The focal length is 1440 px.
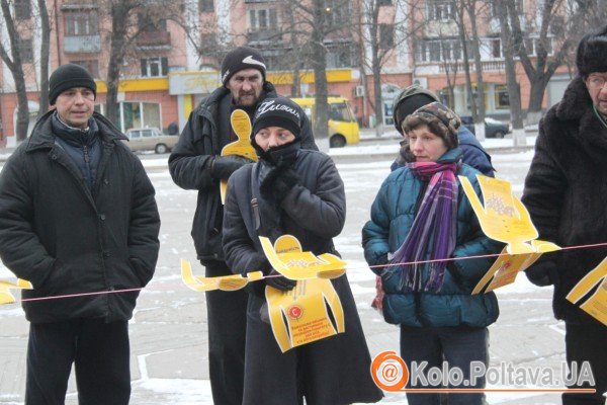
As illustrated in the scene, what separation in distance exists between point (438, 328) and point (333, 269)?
2.22 ft

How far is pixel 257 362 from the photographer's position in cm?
602

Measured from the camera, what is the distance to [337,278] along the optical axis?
20.2 feet

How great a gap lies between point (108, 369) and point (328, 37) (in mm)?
68907

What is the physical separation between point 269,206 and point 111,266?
0.87 metres

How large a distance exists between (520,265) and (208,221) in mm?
1974

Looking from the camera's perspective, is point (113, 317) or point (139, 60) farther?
point (139, 60)

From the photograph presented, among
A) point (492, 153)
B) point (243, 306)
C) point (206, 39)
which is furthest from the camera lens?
point (206, 39)

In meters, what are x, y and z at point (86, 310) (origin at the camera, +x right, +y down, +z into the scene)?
(-0.95, 0.47, 6.28)

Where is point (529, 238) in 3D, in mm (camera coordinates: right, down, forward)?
(888, 141, 5648)

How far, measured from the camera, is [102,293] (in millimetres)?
6328

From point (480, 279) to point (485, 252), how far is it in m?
0.12

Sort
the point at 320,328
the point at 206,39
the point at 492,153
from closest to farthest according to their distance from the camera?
1. the point at 320,328
2. the point at 492,153
3. the point at 206,39

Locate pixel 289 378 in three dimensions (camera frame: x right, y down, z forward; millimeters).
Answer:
(-57, 733, 6001)

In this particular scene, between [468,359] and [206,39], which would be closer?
[468,359]

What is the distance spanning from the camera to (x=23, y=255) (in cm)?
619

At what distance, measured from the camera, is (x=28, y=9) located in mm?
65132

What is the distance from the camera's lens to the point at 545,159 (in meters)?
6.09

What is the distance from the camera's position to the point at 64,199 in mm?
6357

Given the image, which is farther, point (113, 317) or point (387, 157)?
point (387, 157)

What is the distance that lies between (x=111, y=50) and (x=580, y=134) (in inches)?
2237

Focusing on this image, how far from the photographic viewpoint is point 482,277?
235 inches

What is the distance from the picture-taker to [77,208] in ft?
20.9
